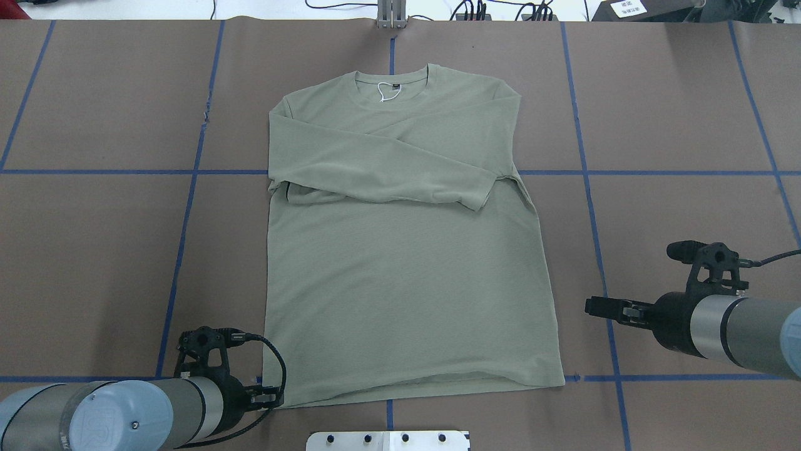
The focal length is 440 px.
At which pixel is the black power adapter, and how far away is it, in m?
(607, 10), 1.115 m
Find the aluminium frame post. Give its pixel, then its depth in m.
(391, 13), 0.990 m
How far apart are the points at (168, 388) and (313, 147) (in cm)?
56.5
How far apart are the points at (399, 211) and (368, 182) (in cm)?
8.4
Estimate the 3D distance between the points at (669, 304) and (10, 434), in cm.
73.0
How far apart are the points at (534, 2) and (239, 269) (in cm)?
102.6
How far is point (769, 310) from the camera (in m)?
0.42
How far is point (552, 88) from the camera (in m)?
0.98
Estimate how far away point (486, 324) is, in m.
0.79
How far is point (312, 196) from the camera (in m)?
0.86
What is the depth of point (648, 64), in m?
1.00
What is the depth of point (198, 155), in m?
0.90
